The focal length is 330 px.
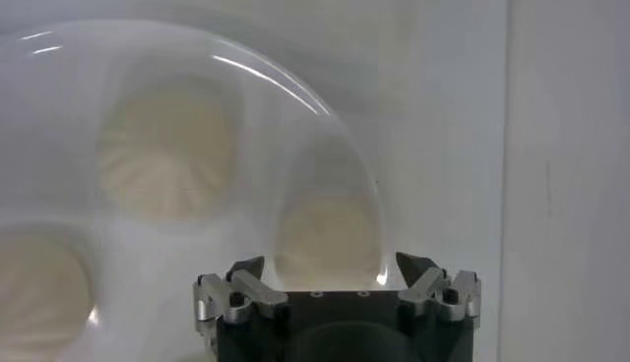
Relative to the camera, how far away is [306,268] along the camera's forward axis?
0.814 feet

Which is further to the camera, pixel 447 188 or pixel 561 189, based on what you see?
pixel 561 189

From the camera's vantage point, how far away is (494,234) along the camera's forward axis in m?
0.329

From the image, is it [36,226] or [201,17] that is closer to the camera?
[36,226]

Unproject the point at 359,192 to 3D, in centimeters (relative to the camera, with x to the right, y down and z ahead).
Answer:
(3.3, 0.4, 25.6)

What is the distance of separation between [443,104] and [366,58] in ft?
0.288

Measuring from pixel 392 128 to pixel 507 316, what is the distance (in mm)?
232

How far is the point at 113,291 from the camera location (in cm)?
20.4

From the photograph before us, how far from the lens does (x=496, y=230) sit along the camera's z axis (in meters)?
0.330

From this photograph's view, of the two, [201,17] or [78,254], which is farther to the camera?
[201,17]

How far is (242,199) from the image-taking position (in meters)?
0.233

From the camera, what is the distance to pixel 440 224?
303 millimetres

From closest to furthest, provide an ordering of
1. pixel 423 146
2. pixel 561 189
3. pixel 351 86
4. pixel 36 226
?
1. pixel 36 226
2. pixel 351 86
3. pixel 423 146
4. pixel 561 189

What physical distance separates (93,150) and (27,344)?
11.8cm

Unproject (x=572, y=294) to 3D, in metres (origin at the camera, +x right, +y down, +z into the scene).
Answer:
(0.289, 0.122, 0.364)

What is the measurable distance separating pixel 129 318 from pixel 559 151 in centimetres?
43.8

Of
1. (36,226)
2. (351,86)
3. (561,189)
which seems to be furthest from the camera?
(561,189)

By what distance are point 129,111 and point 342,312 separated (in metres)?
0.176

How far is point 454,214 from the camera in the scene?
30.9cm

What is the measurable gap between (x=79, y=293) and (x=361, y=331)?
17.7cm

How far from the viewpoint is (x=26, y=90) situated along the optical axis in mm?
181

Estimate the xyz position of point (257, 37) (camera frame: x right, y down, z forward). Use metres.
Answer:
(-0.045, -0.112, 0.242)

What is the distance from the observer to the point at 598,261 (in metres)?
0.381
